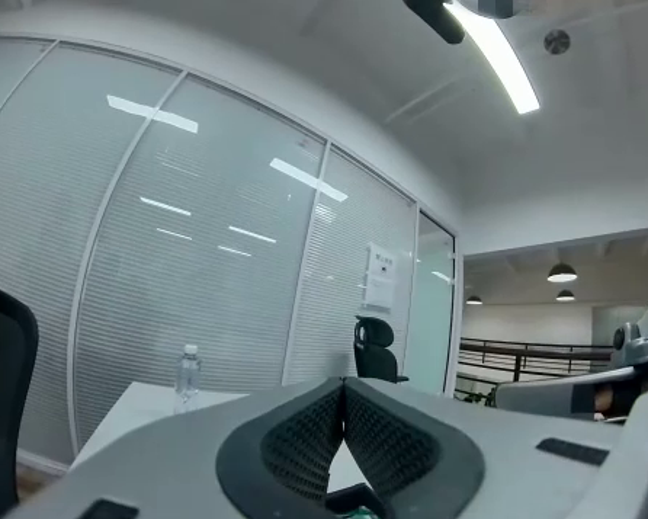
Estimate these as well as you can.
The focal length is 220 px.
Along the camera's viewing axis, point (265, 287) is 1145 mm out.
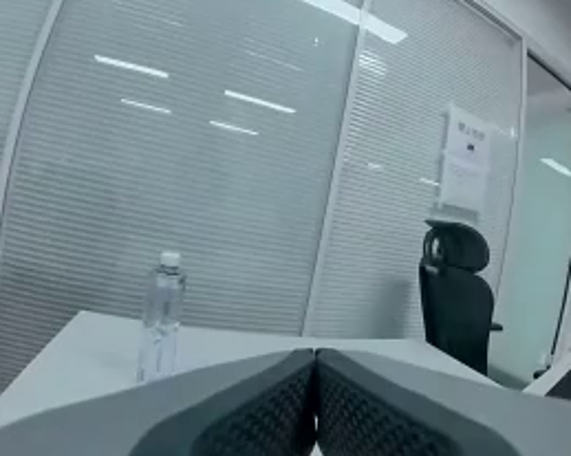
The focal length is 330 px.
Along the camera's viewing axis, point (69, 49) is 866 mm out.
